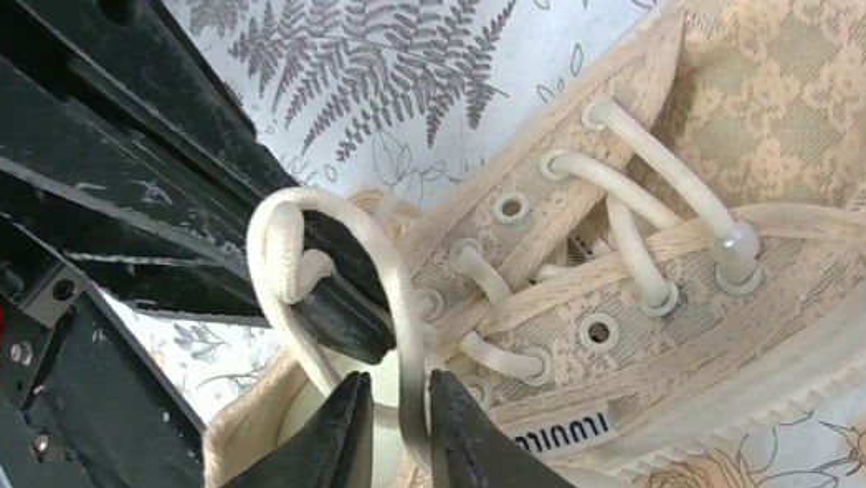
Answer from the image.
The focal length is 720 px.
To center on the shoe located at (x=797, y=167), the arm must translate right.
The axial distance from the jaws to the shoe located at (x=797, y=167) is 5 cm.
